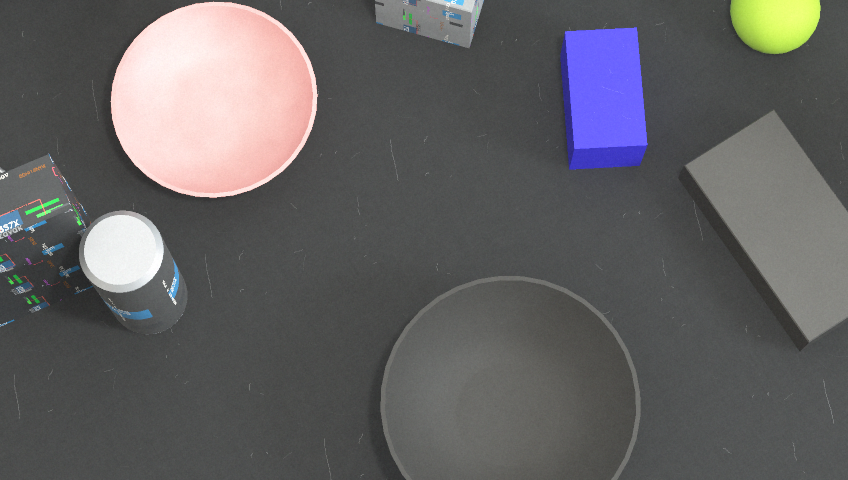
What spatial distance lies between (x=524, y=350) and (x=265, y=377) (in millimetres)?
178

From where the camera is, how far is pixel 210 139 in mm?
1343

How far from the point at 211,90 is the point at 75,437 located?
0.262 metres

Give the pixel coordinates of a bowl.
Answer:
(214,99)

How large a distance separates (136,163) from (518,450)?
12.88 inches

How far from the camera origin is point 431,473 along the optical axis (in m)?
1.263

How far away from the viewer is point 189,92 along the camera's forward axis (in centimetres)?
135.2

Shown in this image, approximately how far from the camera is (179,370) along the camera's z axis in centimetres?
130.5

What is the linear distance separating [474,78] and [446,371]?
0.215 meters

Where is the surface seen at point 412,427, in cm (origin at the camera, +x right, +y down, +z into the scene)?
(-0.8, 12.5, 127.3)

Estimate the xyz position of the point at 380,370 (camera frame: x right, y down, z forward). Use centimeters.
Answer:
(-3.0, 8.9, 130.5)

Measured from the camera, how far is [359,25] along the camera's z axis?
136.9cm

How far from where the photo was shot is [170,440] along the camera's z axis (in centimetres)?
129.3

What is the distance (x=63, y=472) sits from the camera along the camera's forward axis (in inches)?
50.68

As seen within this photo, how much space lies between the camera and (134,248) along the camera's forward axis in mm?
1189
